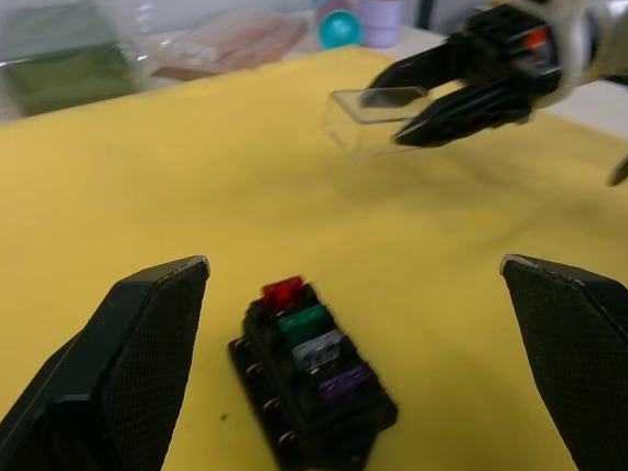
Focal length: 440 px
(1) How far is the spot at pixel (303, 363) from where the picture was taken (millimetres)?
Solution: 161
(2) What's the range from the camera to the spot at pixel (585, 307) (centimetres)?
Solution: 7
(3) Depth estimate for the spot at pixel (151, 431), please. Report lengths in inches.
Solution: 3
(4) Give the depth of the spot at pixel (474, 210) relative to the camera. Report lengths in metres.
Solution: 0.30
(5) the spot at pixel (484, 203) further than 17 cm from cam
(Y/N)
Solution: Y
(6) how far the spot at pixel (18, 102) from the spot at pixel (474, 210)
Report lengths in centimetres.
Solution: 39
